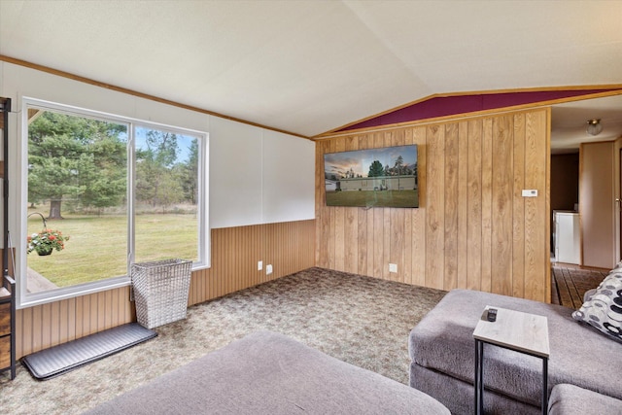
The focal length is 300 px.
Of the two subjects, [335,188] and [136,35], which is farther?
[335,188]

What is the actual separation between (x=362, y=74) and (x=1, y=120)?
9.59ft

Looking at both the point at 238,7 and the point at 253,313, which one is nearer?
the point at 238,7

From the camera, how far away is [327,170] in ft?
16.1

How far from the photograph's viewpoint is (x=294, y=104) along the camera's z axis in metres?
3.61

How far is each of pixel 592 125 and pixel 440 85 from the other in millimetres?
2167

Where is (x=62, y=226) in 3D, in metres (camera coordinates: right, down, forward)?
(-2.09, 0.16, 2.54)

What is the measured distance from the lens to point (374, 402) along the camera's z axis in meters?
1.08

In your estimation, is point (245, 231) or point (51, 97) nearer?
point (51, 97)

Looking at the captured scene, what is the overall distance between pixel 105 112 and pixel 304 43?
1.85m

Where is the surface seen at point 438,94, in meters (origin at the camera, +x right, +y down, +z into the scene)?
(1.62, -1.43, 3.81)

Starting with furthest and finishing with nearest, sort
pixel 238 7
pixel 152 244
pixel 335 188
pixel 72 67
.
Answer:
pixel 335 188 → pixel 152 244 → pixel 72 67 → pixel 238 7

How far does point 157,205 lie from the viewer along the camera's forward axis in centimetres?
315

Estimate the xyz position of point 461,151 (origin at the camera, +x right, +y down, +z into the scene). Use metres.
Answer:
(1.90, -0.71, 3.80)

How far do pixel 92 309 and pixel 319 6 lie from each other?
119 inches

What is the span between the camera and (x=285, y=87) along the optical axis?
10.3 feet

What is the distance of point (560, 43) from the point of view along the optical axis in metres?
2.22

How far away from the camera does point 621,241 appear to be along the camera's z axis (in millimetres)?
4590

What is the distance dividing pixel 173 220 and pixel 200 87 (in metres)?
1.42

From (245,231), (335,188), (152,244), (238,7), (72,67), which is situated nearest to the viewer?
(238,7)

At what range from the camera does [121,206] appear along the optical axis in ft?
9.45

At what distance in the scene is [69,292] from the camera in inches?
99.0

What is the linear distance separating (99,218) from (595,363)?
357 cm
